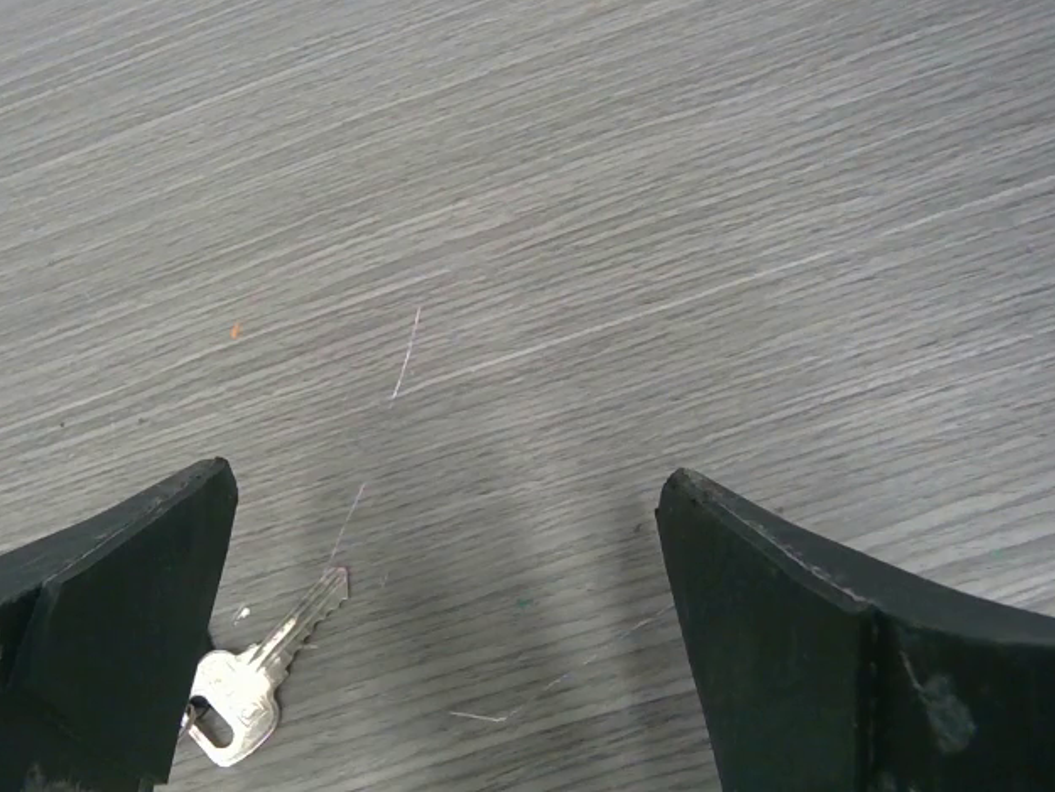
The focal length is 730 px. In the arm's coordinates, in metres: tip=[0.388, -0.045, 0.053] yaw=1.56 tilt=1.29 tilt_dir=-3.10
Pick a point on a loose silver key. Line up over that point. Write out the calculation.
Loose silver key: pixel (252, 676)
Where the gripper would land: (472, 528)
Offset right in the picture ≈ -0.056 m
Offset up in the picture ≈ -0.035 m
Picture right, in the arm's axes = (cos(yaw), sin(yaw)) = (cos(1.56), sin(1.56)) = (0.011, 1.000)
Picture up, in the arm's axes = (-sin(yaw), cos(yaw)) = (-1.000, 0.011)
Move = offset right * picture right + offset up * picture up = -0.056 * (0.011, 1.000) + (-0.035) * (-1.000, 0.011) = (0.034, -0.056) m
New position = tip + move = (0.388, -0.045) + (0.034, -0.056) = (0.422, -0.101) m
Distance to move = sqrt(0.034^2 + (-0.056)^2) = 0.066 m
Lined up already (within 0.02 m)? 0.066 >= 0.02, so no
